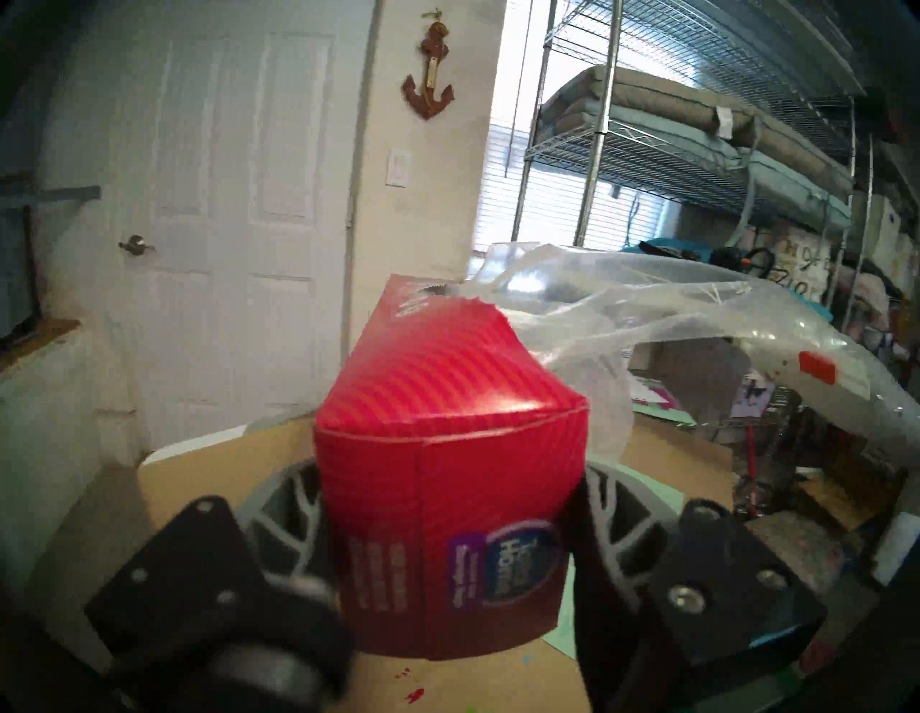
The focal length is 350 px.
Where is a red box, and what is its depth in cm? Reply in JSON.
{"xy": [451, 441], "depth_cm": 7.3}
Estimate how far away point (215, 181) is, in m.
1.030
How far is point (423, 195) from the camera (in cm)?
116.0
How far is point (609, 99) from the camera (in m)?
0.695
